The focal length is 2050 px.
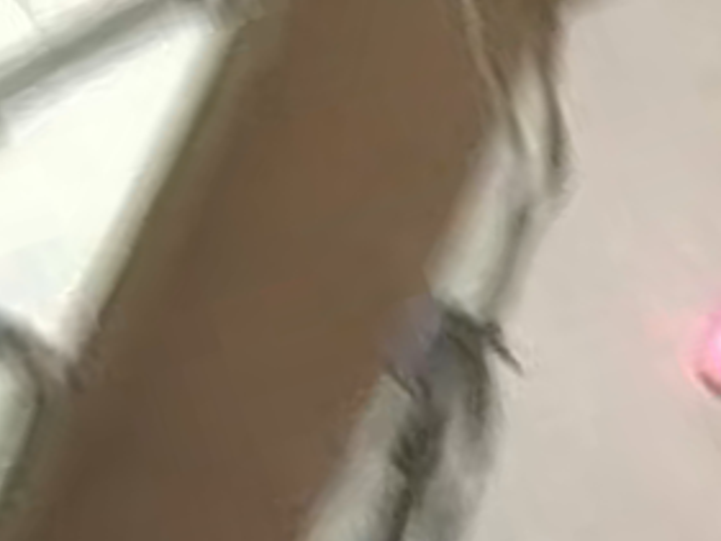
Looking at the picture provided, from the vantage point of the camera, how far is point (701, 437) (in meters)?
0.969

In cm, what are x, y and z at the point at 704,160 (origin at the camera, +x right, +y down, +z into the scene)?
(16.9, -5.4, 100.6)

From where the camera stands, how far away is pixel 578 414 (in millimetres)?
978

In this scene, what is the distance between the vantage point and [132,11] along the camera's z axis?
2.939 ft

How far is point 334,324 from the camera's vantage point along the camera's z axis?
3.702 ft

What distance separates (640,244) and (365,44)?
0.671 ft

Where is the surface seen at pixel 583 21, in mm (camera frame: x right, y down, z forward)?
(112, -125, 1024)

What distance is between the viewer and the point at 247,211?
1108 mm

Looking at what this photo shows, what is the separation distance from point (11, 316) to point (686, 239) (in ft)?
1.109

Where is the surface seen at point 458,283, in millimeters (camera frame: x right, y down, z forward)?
(47, 6, 995)

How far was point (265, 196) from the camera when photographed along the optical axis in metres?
1.111

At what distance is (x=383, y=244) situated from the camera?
113.4 centimetres

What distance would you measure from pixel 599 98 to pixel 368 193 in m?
0.165

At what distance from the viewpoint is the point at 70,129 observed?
88.7cm

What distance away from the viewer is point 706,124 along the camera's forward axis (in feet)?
3.315
